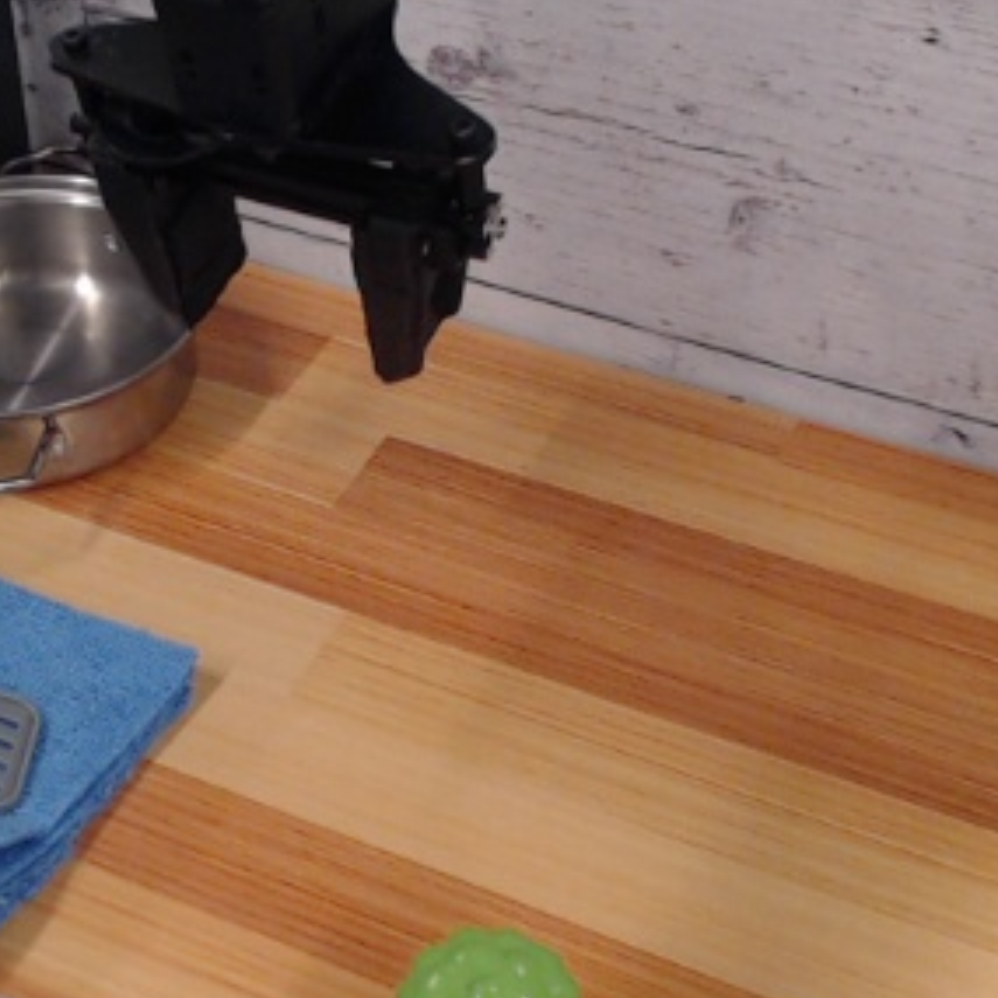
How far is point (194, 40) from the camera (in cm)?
41.5
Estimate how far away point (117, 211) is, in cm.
46.7
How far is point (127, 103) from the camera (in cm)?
45.6
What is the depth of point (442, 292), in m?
0.472
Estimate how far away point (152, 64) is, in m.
0.445
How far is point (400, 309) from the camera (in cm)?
44.5
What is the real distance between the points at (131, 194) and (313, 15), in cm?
6.5
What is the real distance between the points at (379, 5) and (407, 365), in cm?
7.5
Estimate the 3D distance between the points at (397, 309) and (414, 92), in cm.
4.5
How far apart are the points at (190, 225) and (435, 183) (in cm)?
7.3
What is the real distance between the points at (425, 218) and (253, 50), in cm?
4.9
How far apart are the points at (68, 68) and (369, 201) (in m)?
0.071
